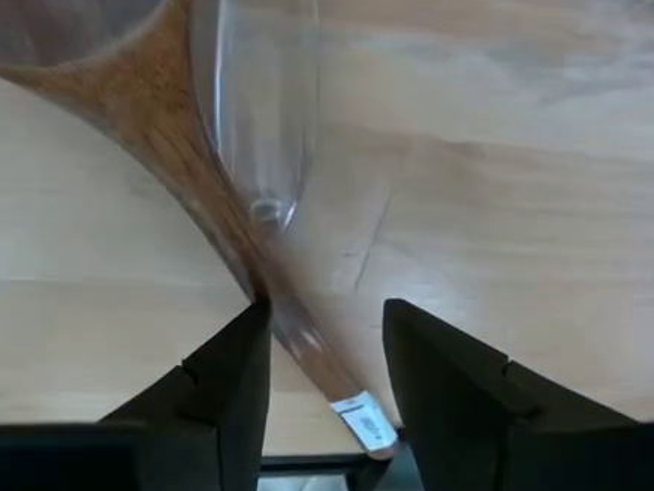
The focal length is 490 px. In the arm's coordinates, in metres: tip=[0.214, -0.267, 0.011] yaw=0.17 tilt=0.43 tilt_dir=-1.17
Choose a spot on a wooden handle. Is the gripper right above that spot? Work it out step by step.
Wooden handle: pixel (193, 183)
Where the gripper would land: (311, 262)
Gap right in the image ≈ -0.026 m
Gap up in the image ≈ 0.027 m
Image right, in the arm's axes = (cos(yaw), sin(yaw)) = (cos(0.17), sin(0.17)) = (0.986, 0.169)
Image up, in the arm's axes = (-sin(yaw), cos(yaw)) = (-0.169, 0.986)
Move = gap right * image right + gap up * image up = -0.026 * (0.986, 0.169) + 0.027 * (-0.169, 0.986) = (-0.030, 0.022) m
Target = tip + move = (0.214, -0.267) + (-0.030, 0.022) = (0.184, -0.245) m
Length of the move = sqrt((-0.030)^2 + 0.022^2) = 0.037 m
Lined up (within 0.02 m)? 0.037 >= 0.02, so no
